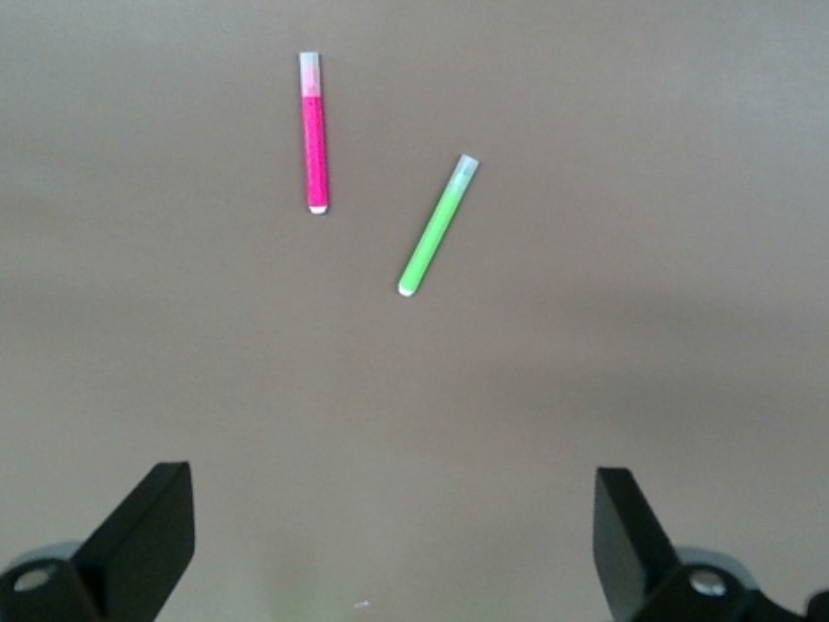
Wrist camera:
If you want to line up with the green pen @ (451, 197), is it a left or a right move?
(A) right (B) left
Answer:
A
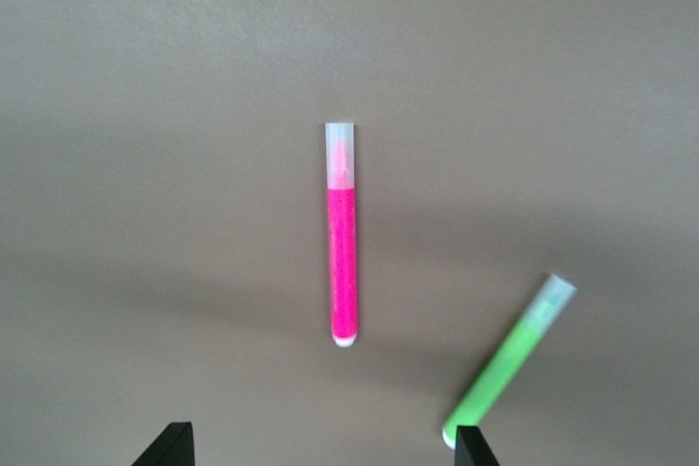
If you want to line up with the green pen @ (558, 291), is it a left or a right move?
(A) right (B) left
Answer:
A
